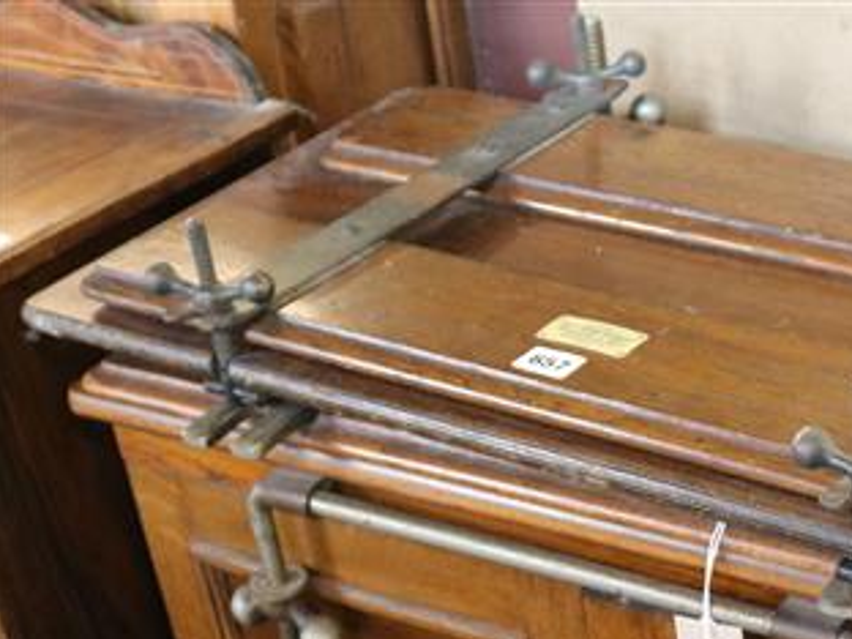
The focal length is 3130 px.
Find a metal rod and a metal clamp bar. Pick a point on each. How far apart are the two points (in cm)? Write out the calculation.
Metal rod: pixel (542, 563), depth ≈ 181.3 cm
Metal clamp bar: pixel (779, 626), depth ≈ 172.8 cm
Offset in the image plane ≈ 14.2 cm
Depth offset = 181.3 - 172.8 = 8.5 cm
Straight-line distance = √(offset in the image plane² + depth offset²) = √(14.2² + 8.5²) = 16.5 cm
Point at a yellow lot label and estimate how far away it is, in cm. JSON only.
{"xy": [593, 334], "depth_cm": 181.2}
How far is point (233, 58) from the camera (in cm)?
211.2
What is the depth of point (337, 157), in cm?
203.3
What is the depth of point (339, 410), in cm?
182.7
